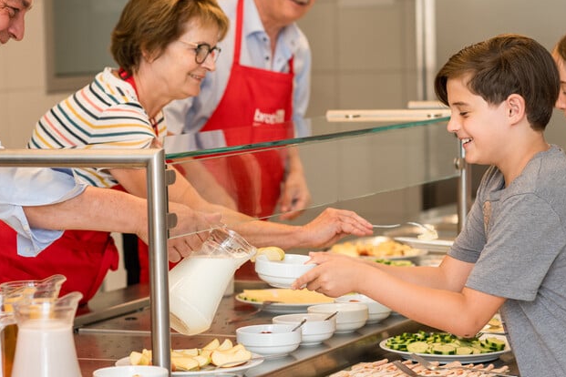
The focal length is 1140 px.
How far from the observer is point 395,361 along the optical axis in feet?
7.75

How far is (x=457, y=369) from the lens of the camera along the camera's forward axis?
7.58 ft

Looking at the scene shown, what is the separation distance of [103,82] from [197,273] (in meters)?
0.66

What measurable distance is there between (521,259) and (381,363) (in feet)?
1.55

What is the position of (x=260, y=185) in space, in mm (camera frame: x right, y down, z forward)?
(-43, -6, 2154)

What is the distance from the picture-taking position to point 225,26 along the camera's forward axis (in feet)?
8.76

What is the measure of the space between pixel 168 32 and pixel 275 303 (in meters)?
0.66

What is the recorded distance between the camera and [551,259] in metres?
1.98

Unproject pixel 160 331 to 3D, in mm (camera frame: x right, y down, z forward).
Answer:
(-192, 226, 1789)

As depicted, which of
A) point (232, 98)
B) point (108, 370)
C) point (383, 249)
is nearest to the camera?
point (108, 370)

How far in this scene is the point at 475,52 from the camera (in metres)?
2.06

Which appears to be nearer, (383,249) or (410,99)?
(383,249)

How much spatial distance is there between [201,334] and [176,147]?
1.41ft

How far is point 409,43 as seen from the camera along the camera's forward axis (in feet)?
17.3

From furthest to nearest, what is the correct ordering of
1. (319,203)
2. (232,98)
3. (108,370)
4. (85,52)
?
(85,52) > (232,98) > (319,203) > (108,370)

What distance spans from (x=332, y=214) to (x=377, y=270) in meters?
0.49

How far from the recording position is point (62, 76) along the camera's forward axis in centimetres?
462

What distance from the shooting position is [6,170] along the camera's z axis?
1873 mm

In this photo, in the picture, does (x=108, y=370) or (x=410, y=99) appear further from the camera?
(x=410, y=99)

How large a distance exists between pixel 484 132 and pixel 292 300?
28.8 inches

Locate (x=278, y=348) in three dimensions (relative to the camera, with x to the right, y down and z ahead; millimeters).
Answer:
(-9, 306, 2183)

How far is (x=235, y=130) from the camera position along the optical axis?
2553mm

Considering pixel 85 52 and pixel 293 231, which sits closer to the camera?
pixel 293 231
